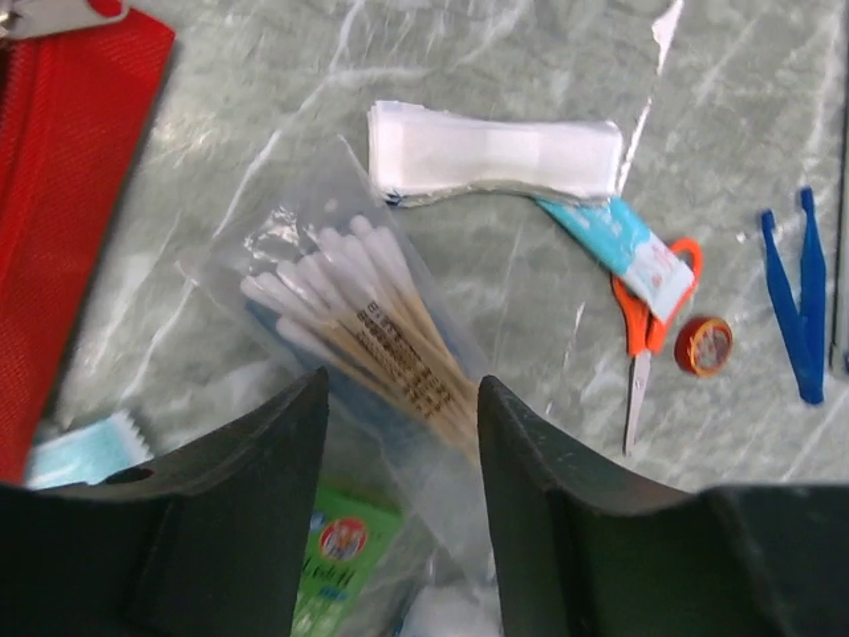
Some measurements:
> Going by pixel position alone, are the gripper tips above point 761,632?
Yes.
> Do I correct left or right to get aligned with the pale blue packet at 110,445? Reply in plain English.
Relative to my fingers, the pale blue packet at 110,445 is on my left.
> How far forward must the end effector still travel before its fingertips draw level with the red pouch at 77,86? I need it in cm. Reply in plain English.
The fingertips would draw level with the red pouch at 77,86 after a forward move of 2.7 cm.
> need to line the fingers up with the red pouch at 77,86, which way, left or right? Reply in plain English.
To center on the red pouch at 77,86, the arm must translate left.
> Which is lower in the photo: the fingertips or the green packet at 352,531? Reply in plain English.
In the photo, the green packet at 352,531 appears lower than the fingertips.
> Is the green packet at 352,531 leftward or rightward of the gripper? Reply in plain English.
In this image, the green packet at 352,531 sits on the gripper's left.
